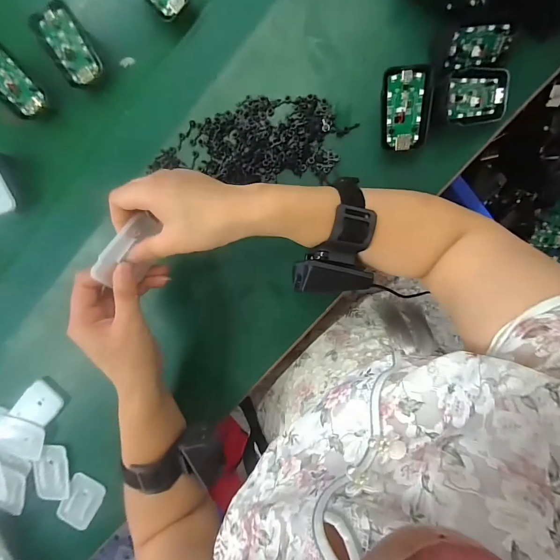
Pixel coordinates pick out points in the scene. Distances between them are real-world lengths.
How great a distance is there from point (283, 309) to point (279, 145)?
0.564ft

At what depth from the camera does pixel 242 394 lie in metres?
0.363

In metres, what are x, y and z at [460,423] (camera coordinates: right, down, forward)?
(0.107, 0.085, 0.198)

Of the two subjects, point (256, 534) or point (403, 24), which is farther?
point (403, 24)

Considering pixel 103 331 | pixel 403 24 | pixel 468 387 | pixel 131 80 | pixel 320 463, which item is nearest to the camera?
pixel 468 387

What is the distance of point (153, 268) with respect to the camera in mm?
314

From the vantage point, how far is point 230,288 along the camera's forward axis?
14.37 inches

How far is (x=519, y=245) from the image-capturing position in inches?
9.98

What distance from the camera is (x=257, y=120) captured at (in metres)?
0.342

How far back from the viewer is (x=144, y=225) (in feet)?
0.959

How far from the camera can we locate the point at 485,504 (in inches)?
6.15

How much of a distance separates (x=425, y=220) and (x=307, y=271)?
0.343 feet

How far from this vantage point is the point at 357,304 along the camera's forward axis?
43.8 centimetres

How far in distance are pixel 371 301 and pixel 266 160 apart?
22.2cm

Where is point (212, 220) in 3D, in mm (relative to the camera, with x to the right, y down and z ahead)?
(-51, -44, 252)

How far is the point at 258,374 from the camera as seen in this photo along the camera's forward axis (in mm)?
366

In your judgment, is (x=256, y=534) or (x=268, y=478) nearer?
(x=256, y=534)

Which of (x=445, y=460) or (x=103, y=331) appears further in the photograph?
(x=103, y=331)

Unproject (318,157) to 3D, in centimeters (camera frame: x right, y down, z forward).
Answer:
(3.9, -12.5, 34.2)

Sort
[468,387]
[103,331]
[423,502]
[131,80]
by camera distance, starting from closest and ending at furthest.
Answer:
[423,502] → [468,387] → [103,331] → [131,80]

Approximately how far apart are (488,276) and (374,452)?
0.501ft

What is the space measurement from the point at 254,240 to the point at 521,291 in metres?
0.236

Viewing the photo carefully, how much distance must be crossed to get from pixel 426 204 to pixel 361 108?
12.9cm
